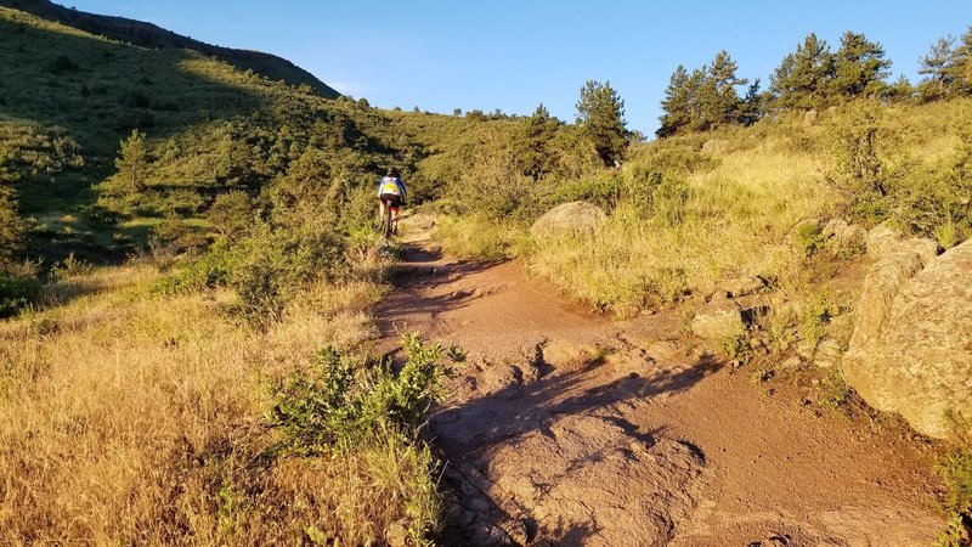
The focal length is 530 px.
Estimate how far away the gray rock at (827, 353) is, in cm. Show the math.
Endpoints: (828, 338), (827, 368)
Actual span ≈ 22.1 cm
Span in the image = √((828 − 827)² + (368 − 338)²) = 30 px
Depth = focal length × actual span / span in the image = 530 × 22.1 / 30 = 390.4 cm
